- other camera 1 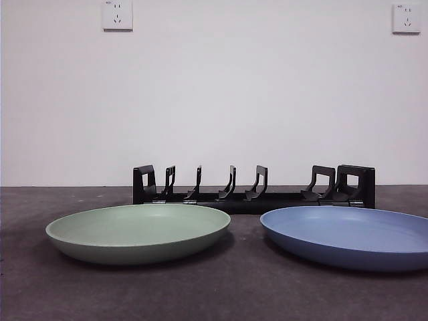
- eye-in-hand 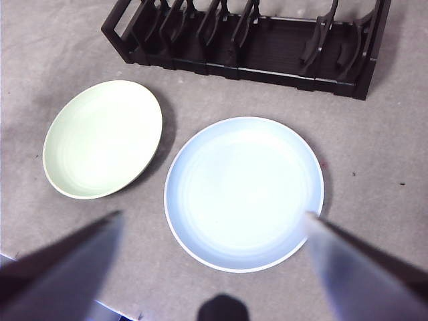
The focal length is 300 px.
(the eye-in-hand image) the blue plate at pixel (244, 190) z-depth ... 399 mm
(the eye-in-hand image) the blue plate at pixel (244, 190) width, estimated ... 203 mm
